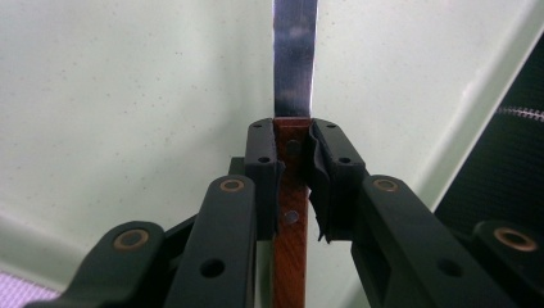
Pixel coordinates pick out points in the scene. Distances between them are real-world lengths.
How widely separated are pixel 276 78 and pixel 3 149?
9.3cm

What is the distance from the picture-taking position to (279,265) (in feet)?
0.359

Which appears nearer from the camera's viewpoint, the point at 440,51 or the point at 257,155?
the point at 257,155

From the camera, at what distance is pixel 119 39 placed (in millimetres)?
99

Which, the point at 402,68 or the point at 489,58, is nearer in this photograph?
the point at 402,68

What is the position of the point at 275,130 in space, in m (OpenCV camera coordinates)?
(0.001, -0.009, 0.100)

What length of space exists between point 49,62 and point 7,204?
1.97 inches

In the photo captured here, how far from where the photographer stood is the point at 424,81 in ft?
0.505

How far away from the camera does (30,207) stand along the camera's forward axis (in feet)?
0.314

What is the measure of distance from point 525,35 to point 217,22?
0.188m

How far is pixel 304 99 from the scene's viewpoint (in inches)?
3.88

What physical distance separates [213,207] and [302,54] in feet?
0.190

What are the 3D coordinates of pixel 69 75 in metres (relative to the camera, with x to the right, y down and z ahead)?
(-0.070, -0.027, 0.095)

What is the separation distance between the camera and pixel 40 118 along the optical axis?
0.307 ft

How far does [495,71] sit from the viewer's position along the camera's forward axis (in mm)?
167

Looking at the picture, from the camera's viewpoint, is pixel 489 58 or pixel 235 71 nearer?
pixel 235 71

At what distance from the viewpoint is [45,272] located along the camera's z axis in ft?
0.302

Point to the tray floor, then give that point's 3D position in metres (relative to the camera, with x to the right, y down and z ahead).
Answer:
[128,96], at (-0.053, -0.021, 0.103)

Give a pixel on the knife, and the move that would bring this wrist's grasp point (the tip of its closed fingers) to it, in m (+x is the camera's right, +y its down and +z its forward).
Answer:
(294, 128), offset (-0.002, -0.011, -0.011)
